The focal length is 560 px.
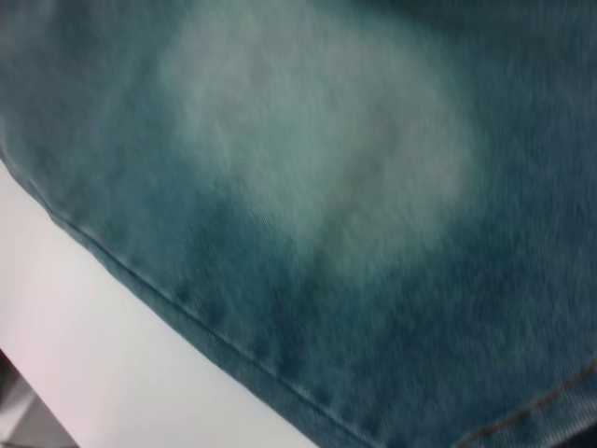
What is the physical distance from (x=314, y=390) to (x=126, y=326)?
11.9 cm

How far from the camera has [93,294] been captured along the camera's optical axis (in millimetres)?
316

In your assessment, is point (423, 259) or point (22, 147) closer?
point (423, 259)

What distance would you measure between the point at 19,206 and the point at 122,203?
0.099 m

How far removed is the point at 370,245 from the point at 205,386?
4.16 inches

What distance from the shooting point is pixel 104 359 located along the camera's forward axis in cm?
30.4

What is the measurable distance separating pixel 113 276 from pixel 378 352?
16.1 centimetres

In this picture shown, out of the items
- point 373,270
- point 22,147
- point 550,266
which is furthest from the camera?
point 22,147

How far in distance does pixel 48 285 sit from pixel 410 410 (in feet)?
0.759

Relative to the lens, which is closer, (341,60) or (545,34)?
(545,34)

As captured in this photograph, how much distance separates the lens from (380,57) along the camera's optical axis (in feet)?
0.790

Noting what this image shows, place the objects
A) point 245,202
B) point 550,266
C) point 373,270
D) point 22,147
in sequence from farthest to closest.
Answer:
point 22,147, point 245,202, point 373,270, point 550,266

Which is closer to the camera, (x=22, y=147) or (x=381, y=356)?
(x=381, y=356)

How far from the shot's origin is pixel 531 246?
0.198m

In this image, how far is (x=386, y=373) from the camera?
8.58 inches

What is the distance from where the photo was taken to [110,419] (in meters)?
0.295

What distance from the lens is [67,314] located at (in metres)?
0.325

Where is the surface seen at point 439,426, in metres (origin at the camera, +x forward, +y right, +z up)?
(0.205, 0.049, -0.072)

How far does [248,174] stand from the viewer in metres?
0.268

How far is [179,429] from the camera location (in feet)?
0.884

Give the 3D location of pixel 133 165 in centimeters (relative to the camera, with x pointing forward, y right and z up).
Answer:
(31.2, -9.4, 3.3)

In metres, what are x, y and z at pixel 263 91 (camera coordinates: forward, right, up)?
(0.271, -0.019, 0.064)
